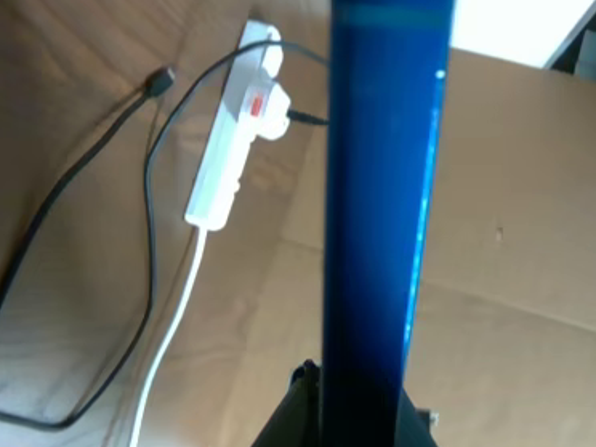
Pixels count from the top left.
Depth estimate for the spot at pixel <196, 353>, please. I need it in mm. 681
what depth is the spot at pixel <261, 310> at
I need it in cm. 94.3
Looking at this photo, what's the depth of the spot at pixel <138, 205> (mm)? 426
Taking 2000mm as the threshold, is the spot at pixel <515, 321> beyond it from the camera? no
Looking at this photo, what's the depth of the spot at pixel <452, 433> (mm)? 826
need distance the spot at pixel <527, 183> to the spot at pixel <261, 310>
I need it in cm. 50.8
